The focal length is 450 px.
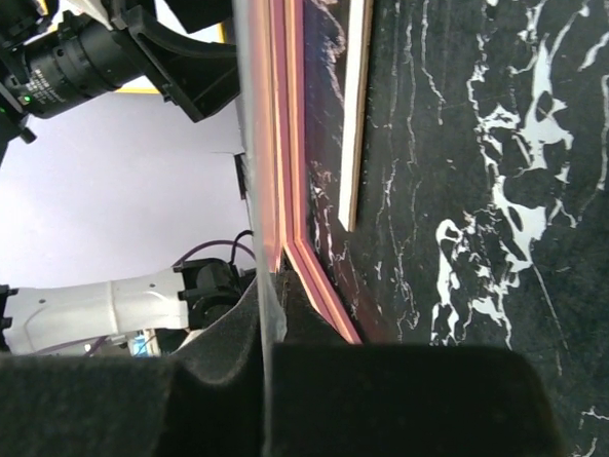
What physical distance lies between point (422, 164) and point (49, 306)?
44.9 cm

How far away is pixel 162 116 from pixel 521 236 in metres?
0.683

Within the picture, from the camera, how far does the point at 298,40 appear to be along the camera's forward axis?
32.8 centimetres

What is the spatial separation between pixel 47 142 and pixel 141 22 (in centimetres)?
52.1

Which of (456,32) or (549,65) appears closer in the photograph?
(549,65)

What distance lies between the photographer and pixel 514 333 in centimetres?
18.3

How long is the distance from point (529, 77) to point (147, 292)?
0.474 metres

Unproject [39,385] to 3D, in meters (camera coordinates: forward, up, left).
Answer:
(0.032, -0.011, 0.019)

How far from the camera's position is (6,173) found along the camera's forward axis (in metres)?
0.711

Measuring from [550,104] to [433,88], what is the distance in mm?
64

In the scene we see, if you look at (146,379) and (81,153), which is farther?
(81,153)

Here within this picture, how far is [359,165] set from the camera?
0.957 ft

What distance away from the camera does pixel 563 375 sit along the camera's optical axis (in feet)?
0.531

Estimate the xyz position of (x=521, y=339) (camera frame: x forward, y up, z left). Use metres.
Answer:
(0.180, -0.045, -0.088)

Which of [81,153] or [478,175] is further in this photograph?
[81,153]

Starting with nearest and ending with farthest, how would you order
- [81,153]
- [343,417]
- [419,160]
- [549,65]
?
[343,417] → [549,65] → [419,160] → [81,153]

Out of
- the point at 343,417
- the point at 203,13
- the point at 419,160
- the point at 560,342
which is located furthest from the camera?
the point at 203,13

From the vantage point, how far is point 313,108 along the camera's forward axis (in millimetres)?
336

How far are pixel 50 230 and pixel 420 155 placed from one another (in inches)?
29.99

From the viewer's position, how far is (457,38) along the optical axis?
17.2cm

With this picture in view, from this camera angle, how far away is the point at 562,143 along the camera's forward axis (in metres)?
0.138

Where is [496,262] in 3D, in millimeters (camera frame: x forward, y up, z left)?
(184, -14, -79)

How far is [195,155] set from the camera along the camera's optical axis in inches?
31.44
